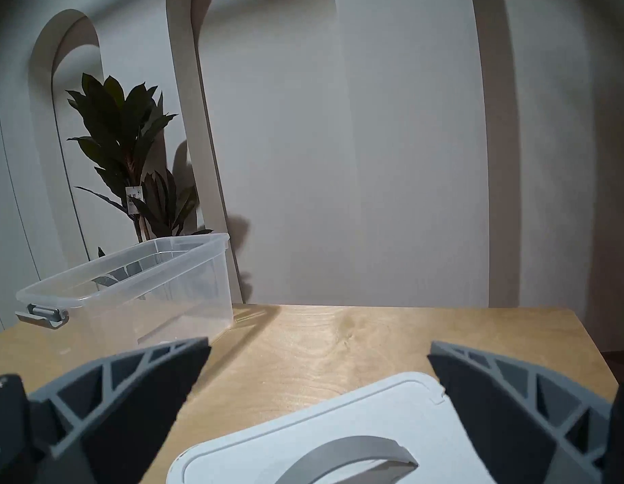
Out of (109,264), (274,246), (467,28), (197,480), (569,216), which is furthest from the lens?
(274,246)

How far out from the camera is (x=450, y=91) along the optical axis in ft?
3.76

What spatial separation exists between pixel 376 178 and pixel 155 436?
1.32 metres

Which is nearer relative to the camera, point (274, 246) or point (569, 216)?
point (569, 216)

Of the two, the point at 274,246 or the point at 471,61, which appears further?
the point at 274,246

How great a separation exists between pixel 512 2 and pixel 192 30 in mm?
1492

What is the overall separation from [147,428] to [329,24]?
1639mm

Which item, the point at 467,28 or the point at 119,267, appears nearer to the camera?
the point at 119,267

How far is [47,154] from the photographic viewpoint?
205.1 centimetres

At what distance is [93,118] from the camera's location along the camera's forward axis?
1.28m

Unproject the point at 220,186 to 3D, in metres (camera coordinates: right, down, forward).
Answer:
(-0.500, -0.303, 1.784)

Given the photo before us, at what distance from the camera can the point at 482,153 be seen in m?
1.16

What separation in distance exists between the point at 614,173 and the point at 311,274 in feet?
4.75

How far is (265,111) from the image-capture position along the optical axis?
62.54 inches

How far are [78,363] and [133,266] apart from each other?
0.22 metres

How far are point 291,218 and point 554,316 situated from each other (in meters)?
1.36

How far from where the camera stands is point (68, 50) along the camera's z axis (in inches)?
75.22

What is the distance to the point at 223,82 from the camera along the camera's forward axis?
162.8 cm

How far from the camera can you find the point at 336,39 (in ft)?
4.54

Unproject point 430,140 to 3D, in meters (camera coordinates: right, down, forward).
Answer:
(0.447, -0.384, 1.218)

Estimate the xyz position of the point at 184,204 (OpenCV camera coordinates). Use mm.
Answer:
(-593, -177, 1523)

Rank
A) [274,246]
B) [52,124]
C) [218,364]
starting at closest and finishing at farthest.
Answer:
[218,364] → [274,246] → [52,124]

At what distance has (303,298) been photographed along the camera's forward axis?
1.80 metres
